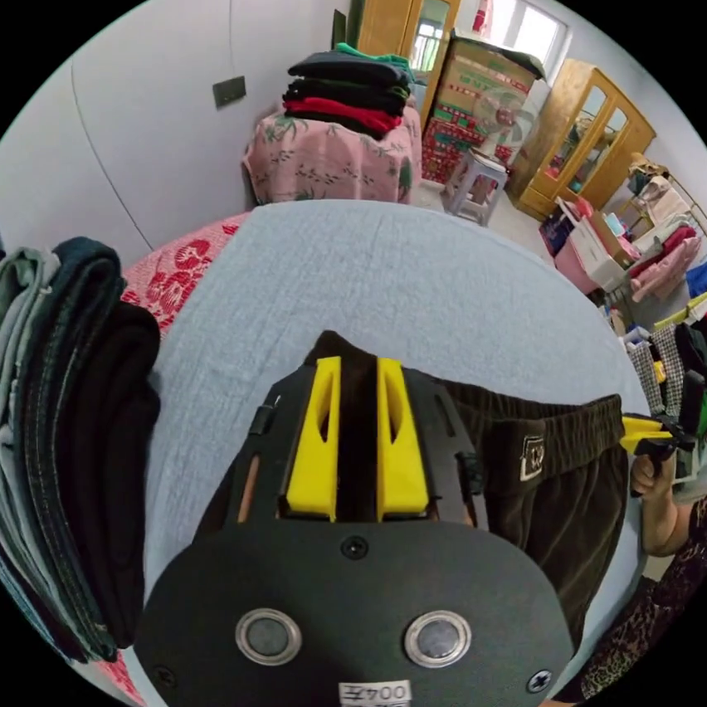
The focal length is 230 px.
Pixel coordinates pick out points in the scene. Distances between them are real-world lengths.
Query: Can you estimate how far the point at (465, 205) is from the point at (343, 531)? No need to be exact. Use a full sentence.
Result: The straight-line distance between the point at (343, 531) and the point at (465, 205) is 86 inches.
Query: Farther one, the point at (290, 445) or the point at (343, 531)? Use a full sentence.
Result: Between the point at (343, 531) and the point at (290, 445), the one that lies farther from the camera is the point at (290, 445).
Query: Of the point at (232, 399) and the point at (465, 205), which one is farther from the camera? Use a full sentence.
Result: In this photo, of the point at (465, 205) and the point at (232, 399), the more distant one is the point at (465, 205).
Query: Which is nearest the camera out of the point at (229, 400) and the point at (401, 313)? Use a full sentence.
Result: The point at (229, 400) and the point at (401, 313) differ in depth, and the closer of them is the point at (229, 400).
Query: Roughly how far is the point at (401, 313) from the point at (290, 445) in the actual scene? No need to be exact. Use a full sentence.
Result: Going straight from the point at (401, 313) to the point at (290, 445) covers 7 inches.
